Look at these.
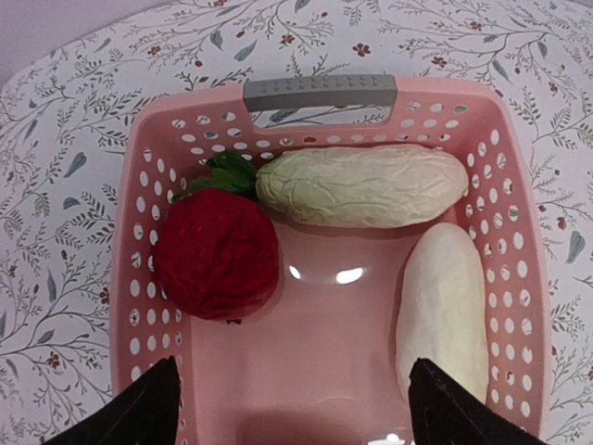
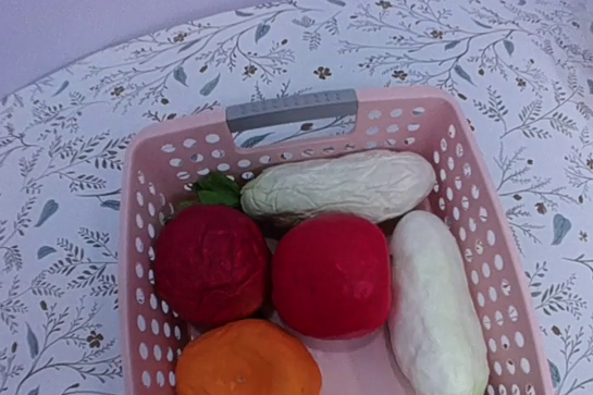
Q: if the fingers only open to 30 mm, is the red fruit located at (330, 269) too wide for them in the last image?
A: Yes
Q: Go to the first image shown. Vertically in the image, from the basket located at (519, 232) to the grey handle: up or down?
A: Up
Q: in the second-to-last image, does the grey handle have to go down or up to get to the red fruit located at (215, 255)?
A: Down
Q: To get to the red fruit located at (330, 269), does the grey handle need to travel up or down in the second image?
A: Down
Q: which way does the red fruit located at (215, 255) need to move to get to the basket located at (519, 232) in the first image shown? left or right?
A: Right
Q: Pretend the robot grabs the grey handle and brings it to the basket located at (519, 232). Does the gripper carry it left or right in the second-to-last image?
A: Right
